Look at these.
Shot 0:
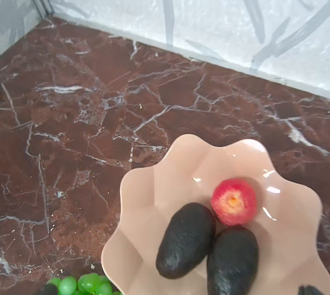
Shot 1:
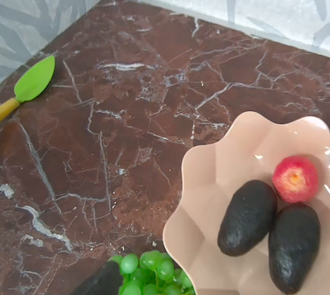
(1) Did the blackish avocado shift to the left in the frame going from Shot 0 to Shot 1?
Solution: no
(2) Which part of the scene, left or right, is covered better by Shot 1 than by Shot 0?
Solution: left
